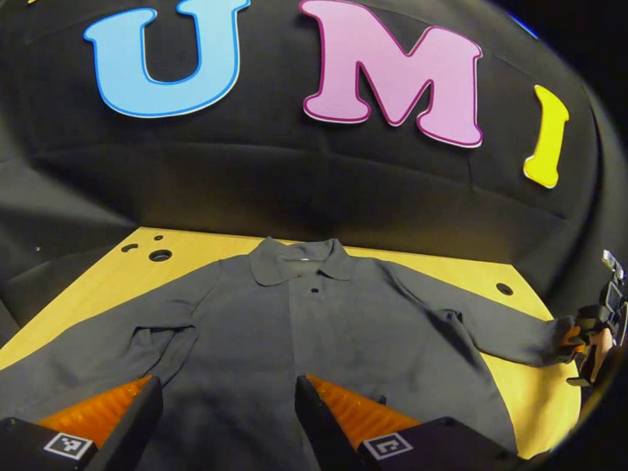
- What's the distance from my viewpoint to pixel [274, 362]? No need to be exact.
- 0.32 meters
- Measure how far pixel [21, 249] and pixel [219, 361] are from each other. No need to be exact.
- 0.67 meters
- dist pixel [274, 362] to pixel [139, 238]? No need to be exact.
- 0.52 meters
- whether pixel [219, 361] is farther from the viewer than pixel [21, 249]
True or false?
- false
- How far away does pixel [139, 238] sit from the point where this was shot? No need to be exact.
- 0.61 meters
